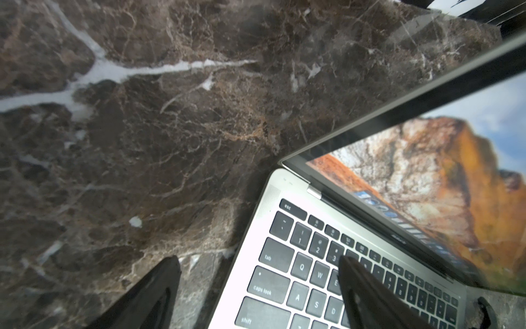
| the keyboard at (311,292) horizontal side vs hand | right |
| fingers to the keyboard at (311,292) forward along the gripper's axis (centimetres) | 2.2 |
